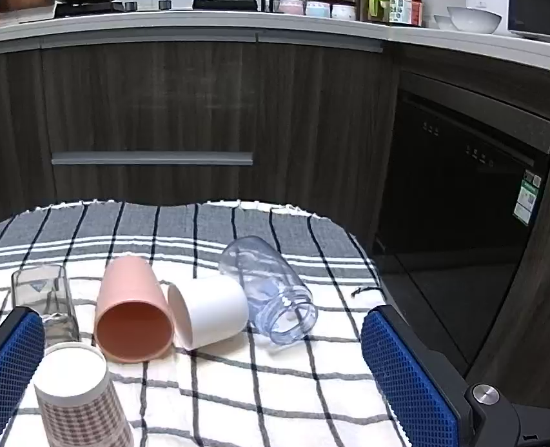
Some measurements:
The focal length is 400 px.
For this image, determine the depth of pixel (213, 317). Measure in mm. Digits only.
354
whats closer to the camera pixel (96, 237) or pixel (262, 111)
pixel (96, 237)
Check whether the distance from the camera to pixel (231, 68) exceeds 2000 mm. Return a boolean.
false
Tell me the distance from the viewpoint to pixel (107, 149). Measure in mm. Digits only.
1028
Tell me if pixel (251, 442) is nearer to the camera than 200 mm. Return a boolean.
false
